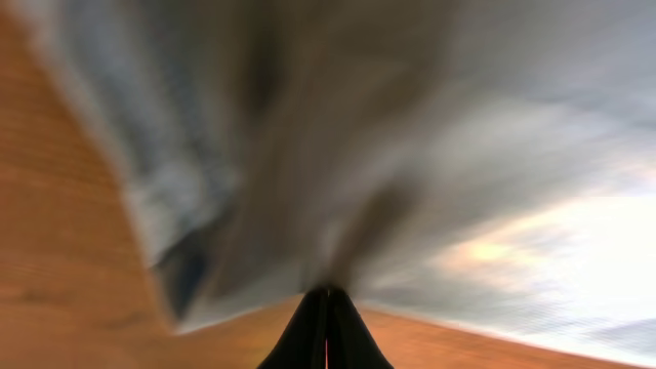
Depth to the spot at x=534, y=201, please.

2.9 inches.

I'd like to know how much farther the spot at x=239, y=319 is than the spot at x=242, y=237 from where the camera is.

1.2 inches.

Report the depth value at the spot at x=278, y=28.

2.2 inches.

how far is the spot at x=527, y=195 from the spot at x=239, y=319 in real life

4.0 inches.

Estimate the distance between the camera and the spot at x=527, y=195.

2.8 inches.

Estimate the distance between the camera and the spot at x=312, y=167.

2.9 inches.

